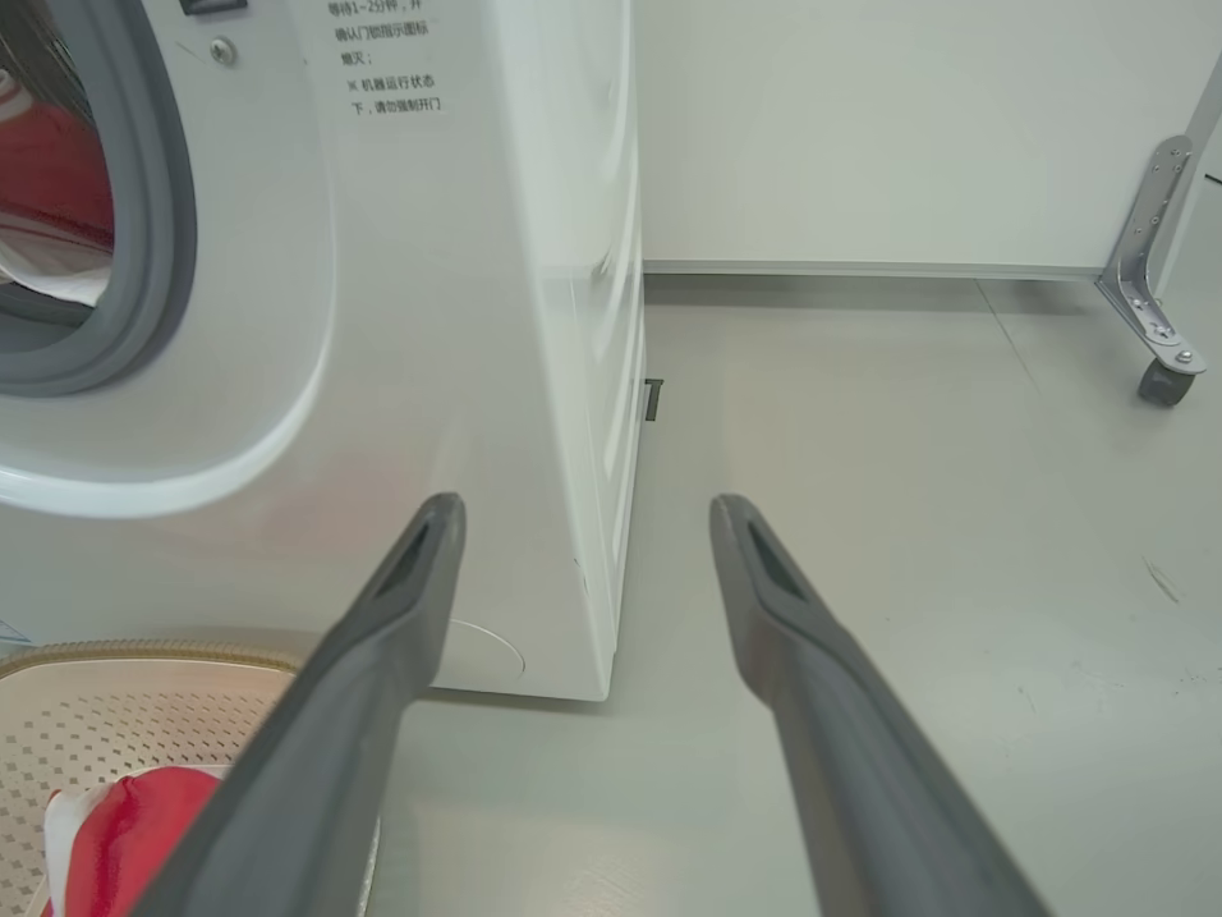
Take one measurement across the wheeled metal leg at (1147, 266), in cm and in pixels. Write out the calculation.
True size ≈ 23.5 cm
Edge pixels: (1142, 183), (1156, 404)
Size in the image = √((1156 - 1142)² + (404 - 183)²) = 221 px
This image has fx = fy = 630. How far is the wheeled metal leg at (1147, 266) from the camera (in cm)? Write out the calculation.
Distance = focal length · true size / size in the image = 630 · 23.5 / 221 = 67.0 cm
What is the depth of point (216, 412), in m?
0.311
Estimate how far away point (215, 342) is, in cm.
28.0
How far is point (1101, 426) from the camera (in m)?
0.627
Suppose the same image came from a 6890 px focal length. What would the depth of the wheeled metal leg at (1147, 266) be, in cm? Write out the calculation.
Distance = focal length · true size / size in the image = 6890 · 23.5 / 221 = 732.6 cm
